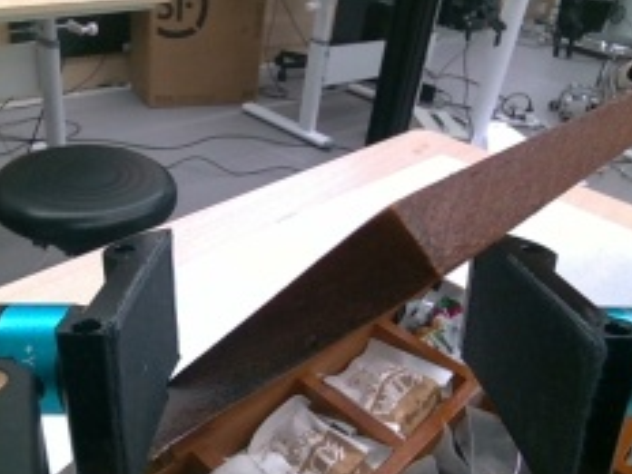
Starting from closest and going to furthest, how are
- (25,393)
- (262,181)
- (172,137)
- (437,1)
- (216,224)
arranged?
(25,393), (216,224), (437,1), (262,181), (172,137)

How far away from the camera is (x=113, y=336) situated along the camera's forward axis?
0.074 meters

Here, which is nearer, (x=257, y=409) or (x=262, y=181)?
(x=257, y=409)

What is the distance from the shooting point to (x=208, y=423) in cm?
23.4

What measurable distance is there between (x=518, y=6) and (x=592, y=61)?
206.4 cm

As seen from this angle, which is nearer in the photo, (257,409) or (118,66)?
(257,409)

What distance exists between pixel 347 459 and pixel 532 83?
3608mm

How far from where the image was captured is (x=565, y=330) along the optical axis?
0.080 metres

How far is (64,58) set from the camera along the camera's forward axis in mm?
2477

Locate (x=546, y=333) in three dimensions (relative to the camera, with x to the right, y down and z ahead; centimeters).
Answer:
(3.2, 1.4, 8.4)

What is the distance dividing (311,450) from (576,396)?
0.605 ft

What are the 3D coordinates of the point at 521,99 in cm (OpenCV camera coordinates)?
(107.6, -72.1, 325.0)

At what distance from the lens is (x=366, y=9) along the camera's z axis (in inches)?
101.88

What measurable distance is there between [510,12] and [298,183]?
182.4 cm

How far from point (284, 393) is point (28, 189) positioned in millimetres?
820

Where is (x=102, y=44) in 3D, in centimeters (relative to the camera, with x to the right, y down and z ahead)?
(-93.6, -83.7, 255.7)

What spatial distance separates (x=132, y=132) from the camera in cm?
231.7

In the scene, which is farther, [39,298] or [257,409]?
[39,298]

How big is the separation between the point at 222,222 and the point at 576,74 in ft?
12.213

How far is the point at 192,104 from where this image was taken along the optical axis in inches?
104.55

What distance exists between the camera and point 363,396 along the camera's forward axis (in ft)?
0.888

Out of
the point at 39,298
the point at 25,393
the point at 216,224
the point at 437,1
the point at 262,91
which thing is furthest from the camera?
the point at 262,91

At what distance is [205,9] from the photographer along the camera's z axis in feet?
8.080
